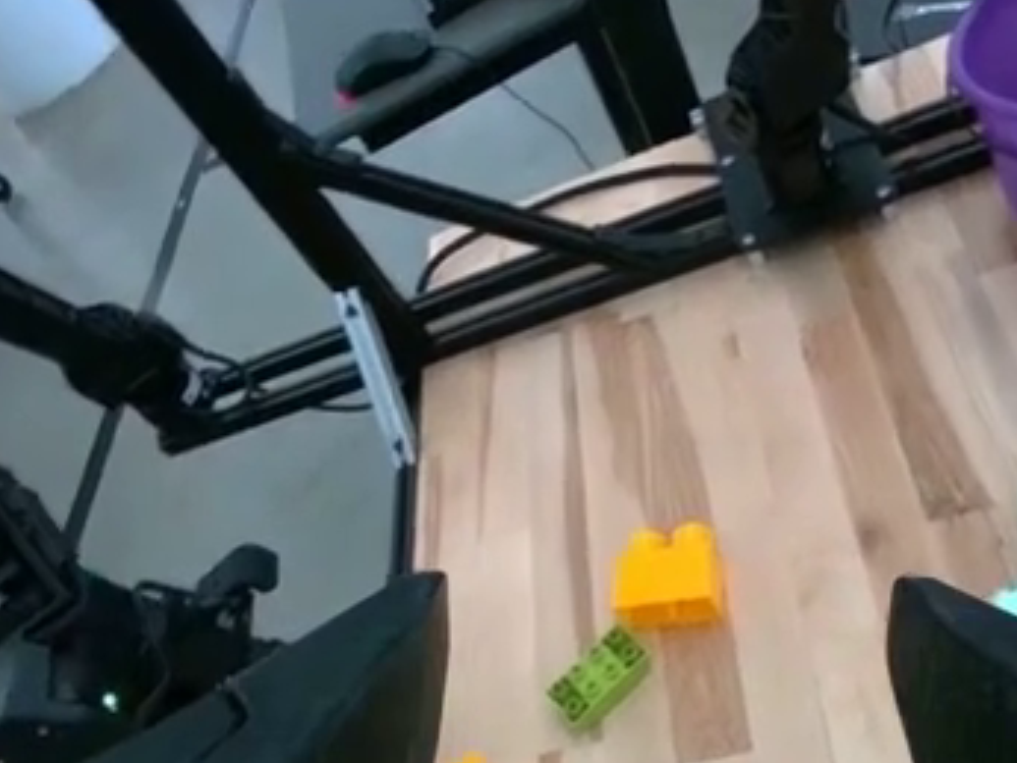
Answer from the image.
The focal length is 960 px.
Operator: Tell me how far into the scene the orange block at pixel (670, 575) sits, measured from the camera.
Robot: 60 centimeters
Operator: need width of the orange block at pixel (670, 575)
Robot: 7 centimeters
